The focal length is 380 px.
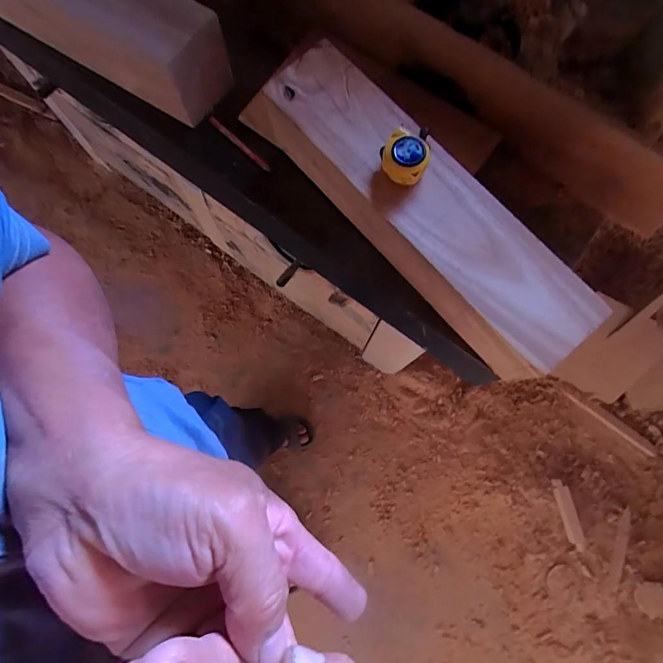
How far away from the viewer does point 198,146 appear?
67.6 centimetres

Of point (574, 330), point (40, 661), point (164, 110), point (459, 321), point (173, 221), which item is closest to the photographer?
point (40, 661)

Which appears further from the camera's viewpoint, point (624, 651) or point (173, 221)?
point (173, 221)

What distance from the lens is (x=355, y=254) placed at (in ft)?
2.268

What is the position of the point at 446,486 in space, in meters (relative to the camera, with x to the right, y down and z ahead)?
(0.378, 0.509, 1.251)

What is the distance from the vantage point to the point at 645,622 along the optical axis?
1131mm

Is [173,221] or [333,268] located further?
[173,221]

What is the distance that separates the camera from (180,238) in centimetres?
156.9

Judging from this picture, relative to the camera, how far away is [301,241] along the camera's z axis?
0.686 metres

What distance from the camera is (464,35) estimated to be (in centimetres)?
61.9

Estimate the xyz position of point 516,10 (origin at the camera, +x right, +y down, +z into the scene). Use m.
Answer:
(0.289, -0.501, 0.593)

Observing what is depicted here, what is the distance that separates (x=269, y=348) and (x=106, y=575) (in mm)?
1246

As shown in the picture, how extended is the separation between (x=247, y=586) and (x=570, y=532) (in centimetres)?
144.4

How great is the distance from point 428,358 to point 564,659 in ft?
3.206

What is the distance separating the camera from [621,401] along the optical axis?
1.315 m

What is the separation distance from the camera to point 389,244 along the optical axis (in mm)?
531

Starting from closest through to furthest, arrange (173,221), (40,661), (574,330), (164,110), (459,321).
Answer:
1. (40,661)
2. (574,330)
3. (459,321)
4. (164,110)
5. (173,221)

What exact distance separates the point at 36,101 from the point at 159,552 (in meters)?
2.212

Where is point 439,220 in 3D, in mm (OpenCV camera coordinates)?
(136, -139, 477)

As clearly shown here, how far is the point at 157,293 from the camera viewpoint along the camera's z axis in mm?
1471

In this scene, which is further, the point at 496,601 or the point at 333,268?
the point at 496,601

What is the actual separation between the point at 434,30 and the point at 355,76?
199 mm

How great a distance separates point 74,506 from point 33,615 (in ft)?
0.313
